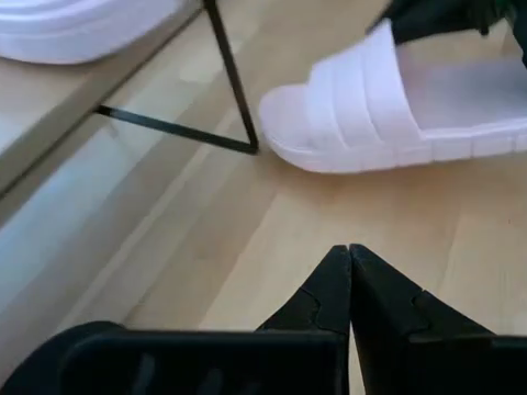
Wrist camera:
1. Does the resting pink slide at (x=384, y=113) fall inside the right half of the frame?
yes
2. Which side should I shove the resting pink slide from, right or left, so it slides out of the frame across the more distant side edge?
right
